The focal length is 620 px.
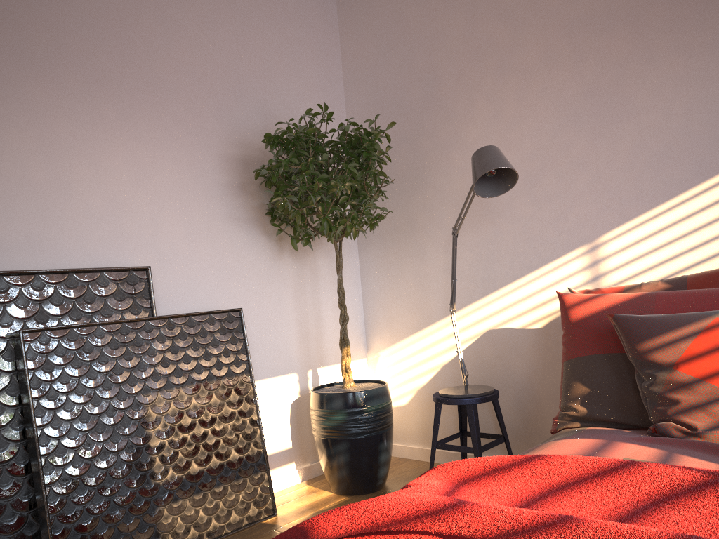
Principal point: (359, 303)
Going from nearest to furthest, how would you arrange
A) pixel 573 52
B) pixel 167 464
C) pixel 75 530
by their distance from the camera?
pixel 75 530 → pixel 167 464 → pixel 573 52

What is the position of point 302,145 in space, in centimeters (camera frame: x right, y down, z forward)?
(-28, -78, 306)

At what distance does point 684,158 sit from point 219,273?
7.29ft

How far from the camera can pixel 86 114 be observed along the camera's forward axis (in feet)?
8.93

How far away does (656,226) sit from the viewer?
108 inches

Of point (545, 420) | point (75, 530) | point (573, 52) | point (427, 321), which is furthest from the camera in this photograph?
point (427, 321)

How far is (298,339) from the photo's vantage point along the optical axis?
11.7 ft

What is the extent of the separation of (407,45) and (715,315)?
92.1 inches

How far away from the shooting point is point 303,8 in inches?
146

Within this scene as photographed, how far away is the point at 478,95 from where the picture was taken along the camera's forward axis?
3300mm

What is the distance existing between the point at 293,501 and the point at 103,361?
1.24 metres

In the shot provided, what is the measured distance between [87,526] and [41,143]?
155 centimetres

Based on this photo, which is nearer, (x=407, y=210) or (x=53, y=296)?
(x=53, y=296)

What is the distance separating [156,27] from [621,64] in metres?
2.18

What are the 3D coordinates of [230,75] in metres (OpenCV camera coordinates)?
(-0.68, -1.21, 3.30)

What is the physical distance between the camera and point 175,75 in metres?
3.06

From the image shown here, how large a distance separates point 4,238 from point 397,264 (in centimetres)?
209

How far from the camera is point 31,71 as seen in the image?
2562 mm

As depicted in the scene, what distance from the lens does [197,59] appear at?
3.15 metres

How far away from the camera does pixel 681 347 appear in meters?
1.98

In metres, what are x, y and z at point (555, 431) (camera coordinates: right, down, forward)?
(0.71, 0.46, 2.25)

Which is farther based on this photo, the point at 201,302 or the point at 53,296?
the point at 201,302

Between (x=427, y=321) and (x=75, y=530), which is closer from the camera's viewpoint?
(x=75, y=530)
